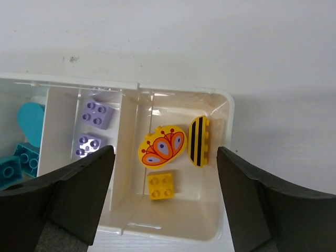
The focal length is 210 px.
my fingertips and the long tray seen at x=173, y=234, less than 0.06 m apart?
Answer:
No
